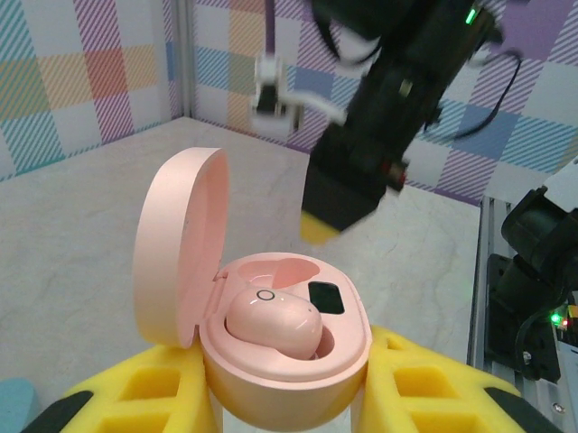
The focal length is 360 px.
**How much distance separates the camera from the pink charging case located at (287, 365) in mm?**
Approx. 66 mm

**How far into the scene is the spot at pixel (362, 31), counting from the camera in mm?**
Approx. 222 mm

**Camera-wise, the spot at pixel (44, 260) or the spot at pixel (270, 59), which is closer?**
The spot at pixel (270, 59)

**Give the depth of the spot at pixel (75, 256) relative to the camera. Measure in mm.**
Approx. 439 mm

